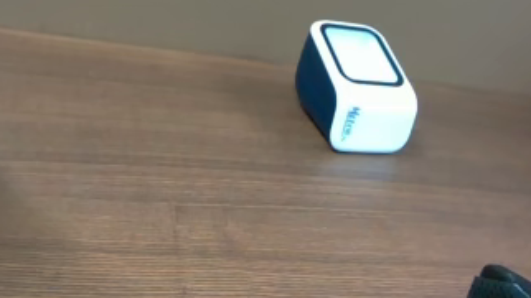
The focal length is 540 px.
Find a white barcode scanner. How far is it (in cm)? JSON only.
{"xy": [353, 84], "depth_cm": 49.4}
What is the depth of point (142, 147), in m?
0.454
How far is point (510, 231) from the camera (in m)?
0.451
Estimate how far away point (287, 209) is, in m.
0.417
